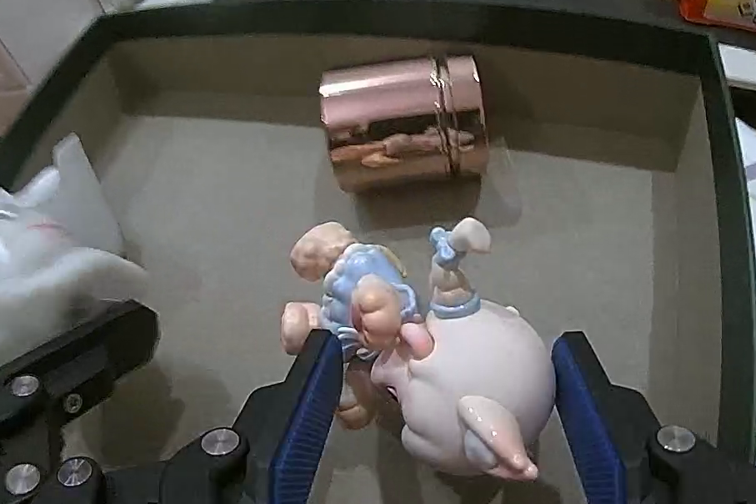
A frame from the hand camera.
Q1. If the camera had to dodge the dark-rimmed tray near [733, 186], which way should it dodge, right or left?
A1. Left

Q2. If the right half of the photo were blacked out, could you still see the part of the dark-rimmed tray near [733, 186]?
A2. No

